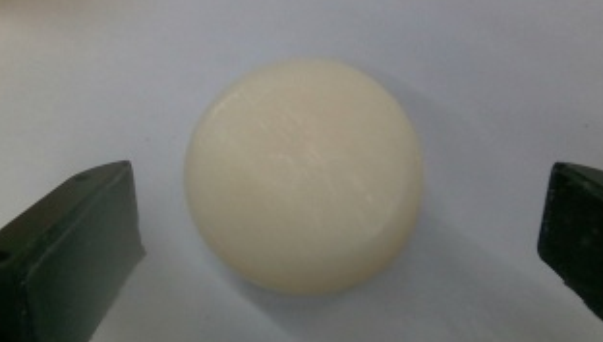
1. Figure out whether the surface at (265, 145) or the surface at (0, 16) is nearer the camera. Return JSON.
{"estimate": "surface at (265, 145)"}
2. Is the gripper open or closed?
The gripper is open, with its two dark jaws apart.
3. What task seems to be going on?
The gripper seems to be lining up to pick something up.
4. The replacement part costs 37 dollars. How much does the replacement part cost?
37 dollars
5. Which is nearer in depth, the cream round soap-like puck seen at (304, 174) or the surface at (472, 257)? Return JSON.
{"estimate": "cream round soap-like puck seen at (304, 174)"}
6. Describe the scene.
A smooth, round, cream-coloured object rests on a plain, pale surface. Two dark gripper jaws show at the left and right edges, with the object between them.
